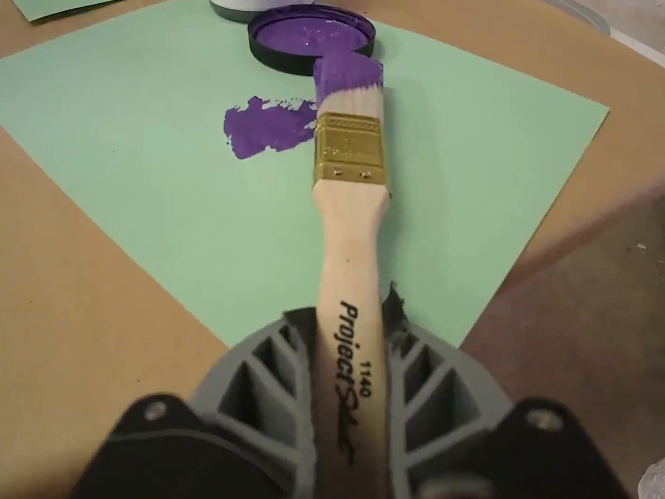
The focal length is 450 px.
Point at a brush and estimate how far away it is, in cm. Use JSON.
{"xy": [350, 193], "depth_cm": 14.9}
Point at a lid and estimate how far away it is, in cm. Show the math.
Pixel: (288, 39)
Endpoints: (249, 41), (375, 38)
Size in pixels = √((375 − 249)² + (41 − 38)²) = 126 px
Actual size ≈ 7.1 cm
Depth = focal length × actual size / size in pixels = 450 × 7.1 / 126 = 25.4 cm
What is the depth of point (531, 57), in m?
0.271
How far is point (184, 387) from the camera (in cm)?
11.2
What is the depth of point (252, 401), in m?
0.088
